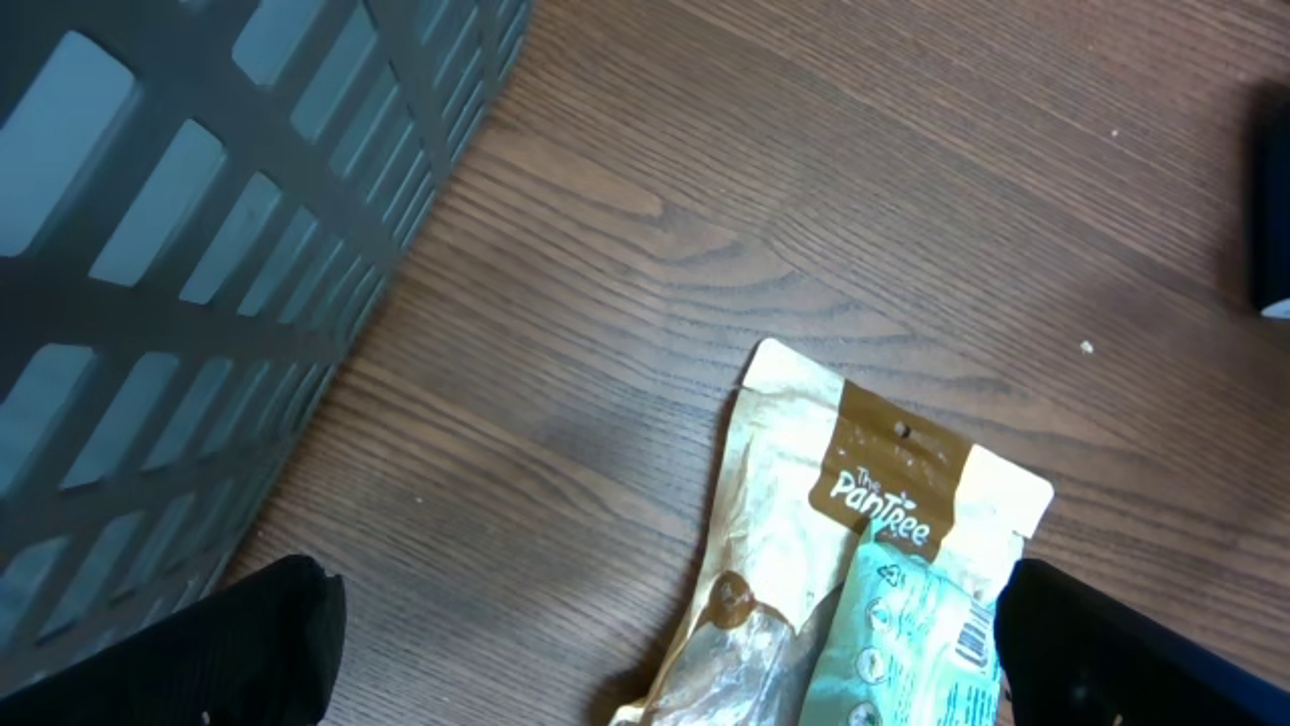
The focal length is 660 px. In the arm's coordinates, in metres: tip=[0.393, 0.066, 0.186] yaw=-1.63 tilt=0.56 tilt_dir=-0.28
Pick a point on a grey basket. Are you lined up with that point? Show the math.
Grey basket: at (234, 132)
Spot straight below the gripper: (586, 480)
Gap right in the image ≈ -0.069 m
Gap up in the image ≈ 0.075 m
Image right, in the arm's axes = (cos(yaw), sin(yaw)) = (cos(-1.63), sin(-1.63)) = (-0.059, -0.998)
Image up, in the arm's axes = (-sin(yaw), cos(yaw)) = (0.998, -0.059)
Move = gap right · image right + gap up · image up = -0.069 · (-0.059, -0.998) + 0.075 · (0.998, -0.059) = (0.079, 0.064) m
New position = tip + move = (0.393, 0.066) + (0.079, 0.064) = (0.472, 0.130) m
Length of the move = √(0.079² + 0.064²) = 0.102 m
Lined up (within 0.02 m)? 0.102 ≥ 0.02, so no
